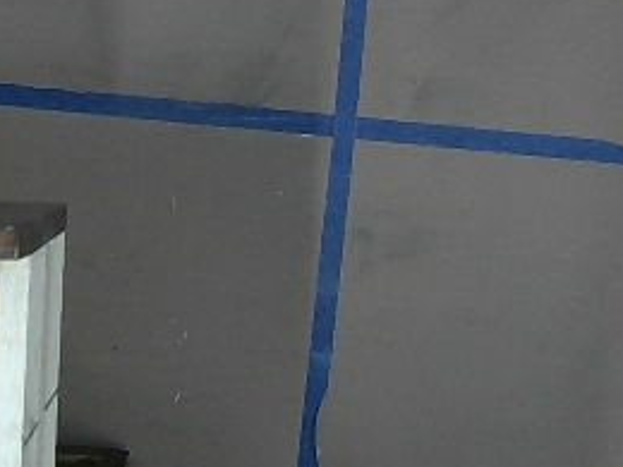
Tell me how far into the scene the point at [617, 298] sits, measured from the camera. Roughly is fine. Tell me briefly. It's about 20 in away.
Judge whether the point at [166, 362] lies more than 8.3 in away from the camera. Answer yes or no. Yes.
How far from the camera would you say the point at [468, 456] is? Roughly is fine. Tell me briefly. About 20 in from the camera.
